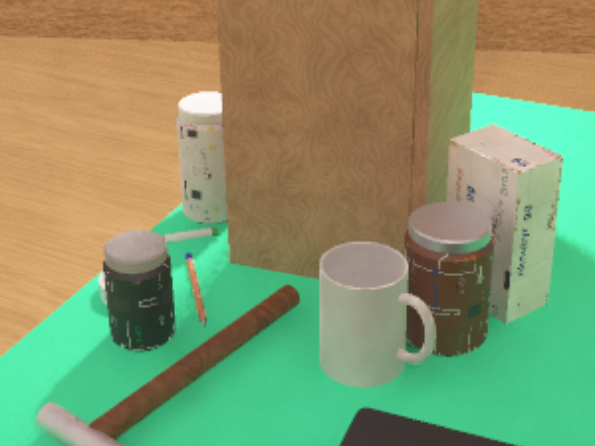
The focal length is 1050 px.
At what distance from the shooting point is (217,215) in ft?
4.167

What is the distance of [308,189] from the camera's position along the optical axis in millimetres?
1124

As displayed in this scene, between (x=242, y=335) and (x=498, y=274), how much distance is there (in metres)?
0.267

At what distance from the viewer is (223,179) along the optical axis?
49.21 inches

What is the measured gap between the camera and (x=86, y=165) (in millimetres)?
2881

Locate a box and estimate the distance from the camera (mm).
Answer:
(514, 211), 1034 mm

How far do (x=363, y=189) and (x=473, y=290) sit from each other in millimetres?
164

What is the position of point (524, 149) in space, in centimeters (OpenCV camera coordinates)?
(22.6, -7.4, 105.5)

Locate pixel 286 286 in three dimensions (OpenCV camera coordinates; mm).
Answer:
(-12, 67, 1119)

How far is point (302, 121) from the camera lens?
1.086 m

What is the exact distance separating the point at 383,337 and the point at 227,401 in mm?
158

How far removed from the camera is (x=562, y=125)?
4.968ft

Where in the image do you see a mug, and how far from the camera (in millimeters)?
[367, 314], 973 millimeters

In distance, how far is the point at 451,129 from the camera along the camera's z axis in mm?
1186

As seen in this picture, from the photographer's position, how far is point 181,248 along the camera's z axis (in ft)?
4.053

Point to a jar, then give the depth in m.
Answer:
(139, 290), 1.022 m
